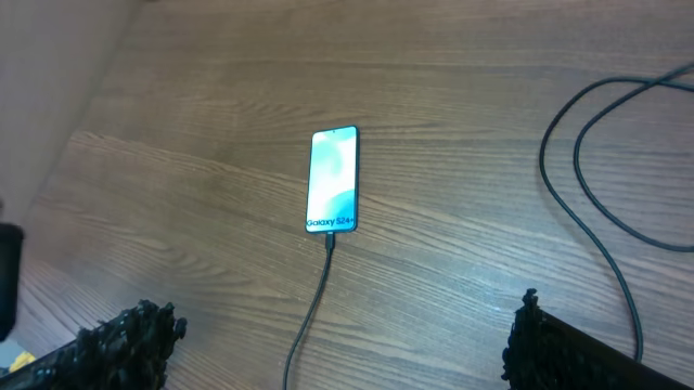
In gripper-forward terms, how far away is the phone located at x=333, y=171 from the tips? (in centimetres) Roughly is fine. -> Around 40 cm.
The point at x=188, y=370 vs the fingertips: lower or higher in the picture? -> Lower.
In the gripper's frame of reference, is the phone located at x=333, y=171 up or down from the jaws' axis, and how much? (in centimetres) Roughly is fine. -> Down by 11 cm.
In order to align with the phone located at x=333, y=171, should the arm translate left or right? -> Left.
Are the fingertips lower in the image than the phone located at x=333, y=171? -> Yes.
